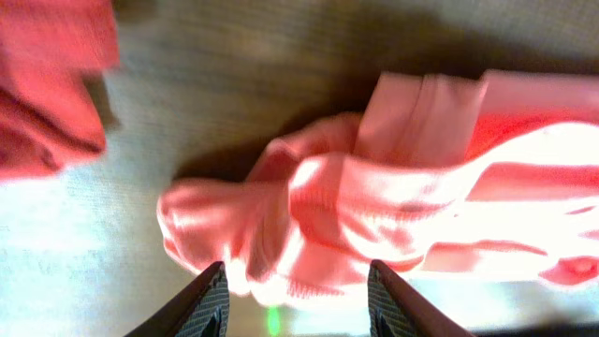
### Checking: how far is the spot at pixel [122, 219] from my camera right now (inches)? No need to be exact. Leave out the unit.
6

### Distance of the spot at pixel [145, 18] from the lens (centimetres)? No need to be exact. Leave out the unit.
9

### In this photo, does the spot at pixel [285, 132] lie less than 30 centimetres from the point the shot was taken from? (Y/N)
Y.

